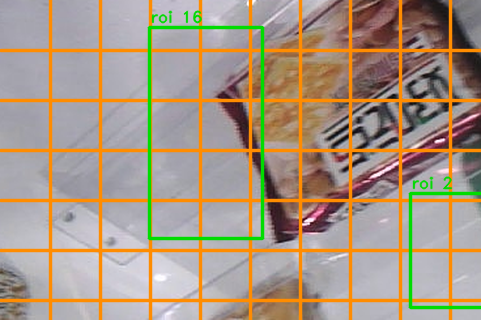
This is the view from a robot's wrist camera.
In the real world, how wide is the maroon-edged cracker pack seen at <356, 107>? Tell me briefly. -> Around 13.8 centimeters across.
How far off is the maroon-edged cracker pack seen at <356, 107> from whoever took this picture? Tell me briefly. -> About 35.1 centimeters.
